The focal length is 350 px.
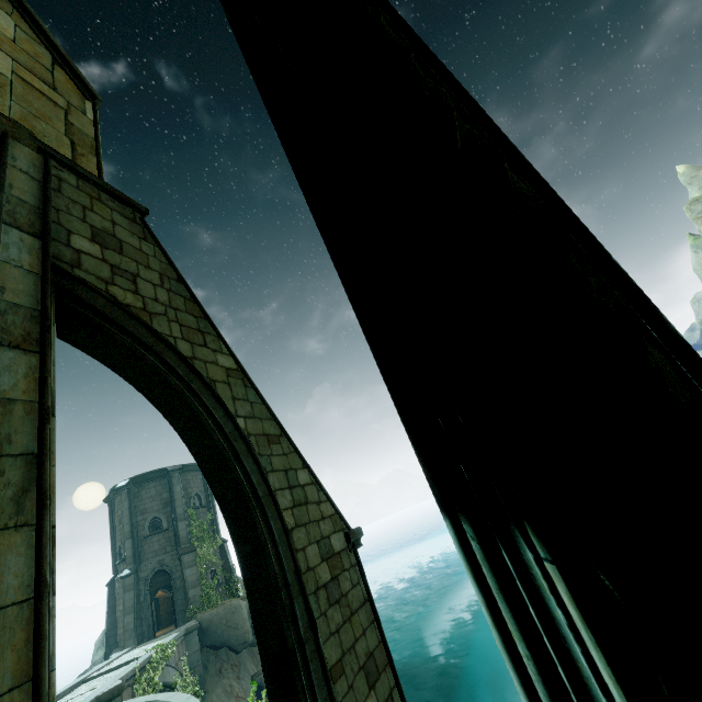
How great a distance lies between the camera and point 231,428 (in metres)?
5.37

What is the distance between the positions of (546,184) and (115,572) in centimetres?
3232

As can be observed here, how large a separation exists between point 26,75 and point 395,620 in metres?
62.0

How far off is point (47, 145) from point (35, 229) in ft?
5.57

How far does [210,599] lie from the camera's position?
2212 centimetres

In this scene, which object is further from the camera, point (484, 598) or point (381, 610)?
point (381, 610)

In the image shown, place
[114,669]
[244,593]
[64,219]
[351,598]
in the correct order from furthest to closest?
[244,593]
[114,669]
[351,598]
[64,219]

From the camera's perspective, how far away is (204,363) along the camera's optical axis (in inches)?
215

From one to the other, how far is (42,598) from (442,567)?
209ft

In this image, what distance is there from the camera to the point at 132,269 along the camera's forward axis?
509 centimetres

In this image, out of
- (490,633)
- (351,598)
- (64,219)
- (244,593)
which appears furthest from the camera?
(490,633)

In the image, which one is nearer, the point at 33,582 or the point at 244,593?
the point at 33,582

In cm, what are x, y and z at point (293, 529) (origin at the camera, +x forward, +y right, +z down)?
(535, -88, 272)

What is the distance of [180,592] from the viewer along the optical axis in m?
22.2

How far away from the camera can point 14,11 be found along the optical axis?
5652 millimetres

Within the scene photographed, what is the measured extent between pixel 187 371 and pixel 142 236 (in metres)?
2.41

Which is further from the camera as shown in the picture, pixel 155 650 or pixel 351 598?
pixel 155 650

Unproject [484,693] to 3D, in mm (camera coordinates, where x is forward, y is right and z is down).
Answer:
(26703, 10139, 26077)

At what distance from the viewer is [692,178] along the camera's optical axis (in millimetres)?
47688

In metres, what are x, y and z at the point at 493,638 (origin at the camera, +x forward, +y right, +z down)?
(30.52, 12.35, 25.03)

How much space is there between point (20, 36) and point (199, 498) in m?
27.3

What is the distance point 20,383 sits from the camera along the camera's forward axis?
10.2 ft

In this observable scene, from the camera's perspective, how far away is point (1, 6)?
5441 millimetres
